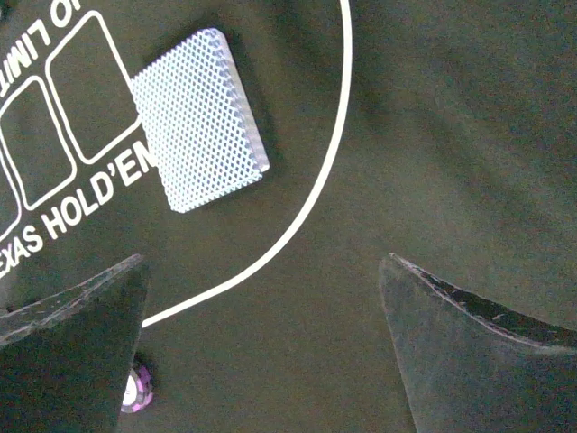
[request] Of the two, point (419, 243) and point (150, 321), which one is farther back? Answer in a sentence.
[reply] Between point (150, 321) and point (419, 243), the one that lies farther from the camera is point (150, 321).
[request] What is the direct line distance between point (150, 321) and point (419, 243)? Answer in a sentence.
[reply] The segment joining point (150, 321) and point (419, 243) has a length of 0.191 m.
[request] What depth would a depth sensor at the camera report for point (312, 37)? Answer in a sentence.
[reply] From the lens, point (312, 37) is about 0.208 m away.
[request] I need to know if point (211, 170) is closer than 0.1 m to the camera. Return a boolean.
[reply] False
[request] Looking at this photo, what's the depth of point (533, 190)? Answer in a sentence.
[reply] Point (533, 190) lies at roughly 0.176 m from the camera.
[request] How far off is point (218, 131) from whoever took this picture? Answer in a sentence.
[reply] Along the camera's viewing axis, point (218, 131) is 0.219 m out.
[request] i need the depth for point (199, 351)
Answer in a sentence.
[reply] The distance from the camera to point (199, 351) is 0.257 m.
